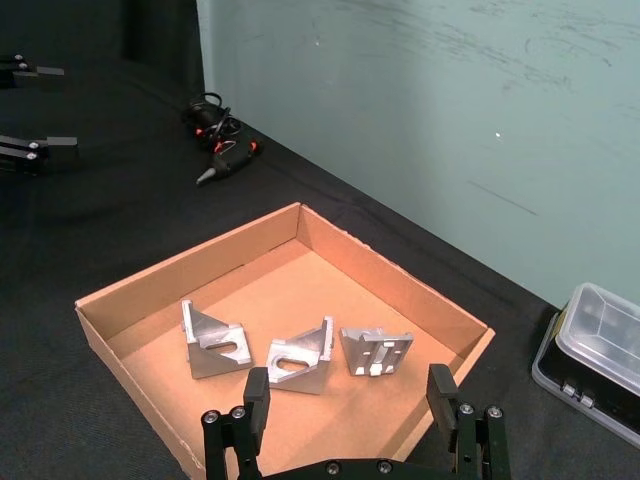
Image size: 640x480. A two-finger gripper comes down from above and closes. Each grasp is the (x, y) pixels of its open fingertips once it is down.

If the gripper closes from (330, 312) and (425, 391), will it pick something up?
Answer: Yes

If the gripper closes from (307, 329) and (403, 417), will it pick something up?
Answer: No

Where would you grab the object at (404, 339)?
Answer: [[355, 311], [385, 400]]

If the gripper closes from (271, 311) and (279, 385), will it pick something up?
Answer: No

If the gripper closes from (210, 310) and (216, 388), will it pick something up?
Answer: Yes

